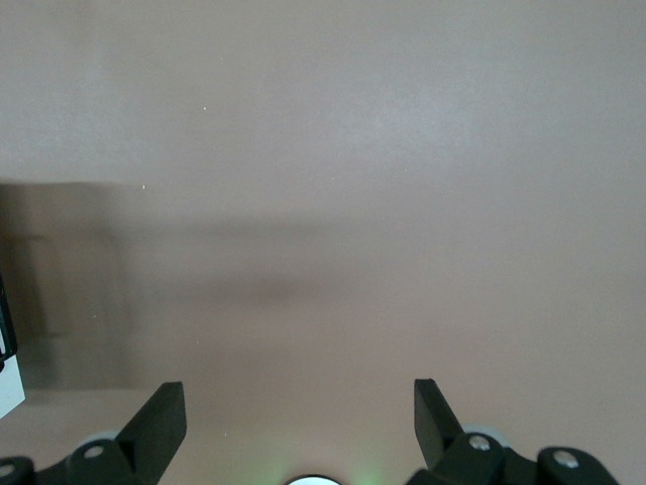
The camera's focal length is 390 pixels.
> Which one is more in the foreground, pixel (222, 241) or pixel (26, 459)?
pixel (26, 459)
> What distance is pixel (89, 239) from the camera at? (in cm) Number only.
62.5
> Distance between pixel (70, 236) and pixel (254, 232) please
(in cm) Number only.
30.3
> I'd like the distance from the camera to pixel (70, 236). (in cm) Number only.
62.5
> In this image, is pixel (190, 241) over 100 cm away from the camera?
No.
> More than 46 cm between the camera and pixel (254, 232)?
Yes.
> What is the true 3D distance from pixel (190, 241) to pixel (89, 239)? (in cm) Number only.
16.7
